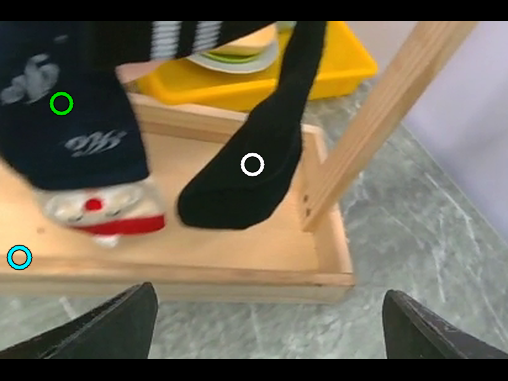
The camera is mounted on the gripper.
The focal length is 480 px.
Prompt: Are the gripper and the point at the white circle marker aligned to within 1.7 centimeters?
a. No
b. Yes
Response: a

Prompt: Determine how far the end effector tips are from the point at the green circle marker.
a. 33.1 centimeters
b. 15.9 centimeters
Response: b

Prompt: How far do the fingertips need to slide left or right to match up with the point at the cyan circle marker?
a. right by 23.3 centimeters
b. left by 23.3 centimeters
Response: b

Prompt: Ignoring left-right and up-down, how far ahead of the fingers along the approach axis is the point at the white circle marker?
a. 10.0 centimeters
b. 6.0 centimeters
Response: a

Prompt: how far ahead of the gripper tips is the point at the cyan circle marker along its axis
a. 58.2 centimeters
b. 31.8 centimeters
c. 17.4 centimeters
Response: c

